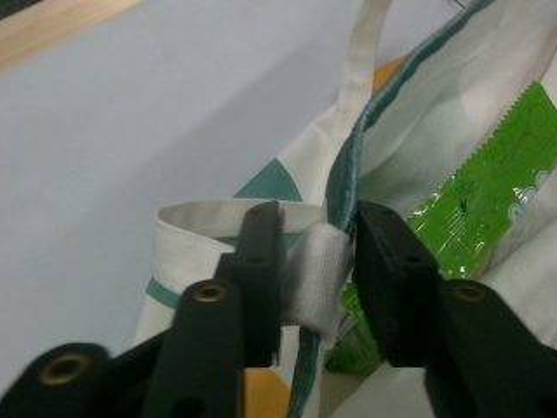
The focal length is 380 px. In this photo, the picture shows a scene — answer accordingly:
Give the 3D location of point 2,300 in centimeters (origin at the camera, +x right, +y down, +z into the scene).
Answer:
(-17.7, 5.9, 24.2)

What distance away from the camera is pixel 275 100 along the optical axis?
11.91 inches

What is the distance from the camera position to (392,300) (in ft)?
0.252

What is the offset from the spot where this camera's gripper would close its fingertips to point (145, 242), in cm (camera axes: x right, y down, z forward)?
(-10.2, 1.6, 14.6)

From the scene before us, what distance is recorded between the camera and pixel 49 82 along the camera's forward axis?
296 millimetres

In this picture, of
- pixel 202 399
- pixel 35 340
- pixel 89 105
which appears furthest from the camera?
pixel 89 105

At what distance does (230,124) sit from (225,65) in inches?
2.18

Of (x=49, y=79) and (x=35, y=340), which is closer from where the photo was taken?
(x=35, y=340)

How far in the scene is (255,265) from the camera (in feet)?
0.261

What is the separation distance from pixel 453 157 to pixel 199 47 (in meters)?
0.218

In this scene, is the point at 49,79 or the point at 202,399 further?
the point at 49,79

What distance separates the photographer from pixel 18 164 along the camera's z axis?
0.896 ft

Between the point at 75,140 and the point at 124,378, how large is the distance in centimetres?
26.2

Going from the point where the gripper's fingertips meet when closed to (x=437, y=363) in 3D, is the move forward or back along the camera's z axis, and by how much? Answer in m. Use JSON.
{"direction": "back", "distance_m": 0.044}

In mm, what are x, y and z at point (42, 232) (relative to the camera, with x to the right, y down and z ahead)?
(-161, 16, 258)

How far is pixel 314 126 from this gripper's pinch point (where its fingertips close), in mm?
190

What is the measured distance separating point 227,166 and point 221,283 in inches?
8.36

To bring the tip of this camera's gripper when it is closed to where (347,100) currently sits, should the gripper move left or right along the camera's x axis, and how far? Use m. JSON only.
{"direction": "right", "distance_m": 0.042}

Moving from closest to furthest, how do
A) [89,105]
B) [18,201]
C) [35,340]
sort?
[35,340], [18,201], [89,105]

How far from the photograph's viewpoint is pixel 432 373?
7.2 centimetres

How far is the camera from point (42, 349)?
0.770ft

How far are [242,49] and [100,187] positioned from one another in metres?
0.160

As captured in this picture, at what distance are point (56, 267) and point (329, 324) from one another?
22.6cm

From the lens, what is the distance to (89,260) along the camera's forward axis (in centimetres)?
25.4

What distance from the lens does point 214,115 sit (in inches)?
11.59

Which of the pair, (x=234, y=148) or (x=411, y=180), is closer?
(x=411, y=180)

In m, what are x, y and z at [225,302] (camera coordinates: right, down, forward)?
(-0.010, 0.017, 0.071)
